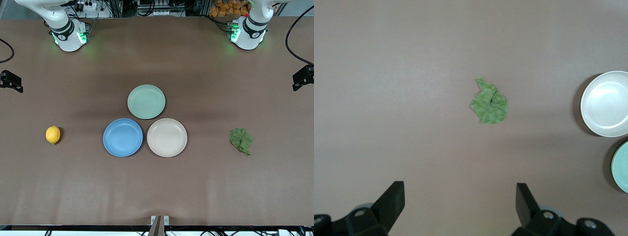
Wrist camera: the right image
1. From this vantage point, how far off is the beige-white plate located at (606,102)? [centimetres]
57.9 centimetres
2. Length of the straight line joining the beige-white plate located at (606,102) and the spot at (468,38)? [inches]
18.4 inches
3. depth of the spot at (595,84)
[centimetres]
56.7 centimetres
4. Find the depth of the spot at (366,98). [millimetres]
598 millimetres
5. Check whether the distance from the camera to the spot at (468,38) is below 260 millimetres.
no
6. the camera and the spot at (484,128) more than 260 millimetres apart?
yes
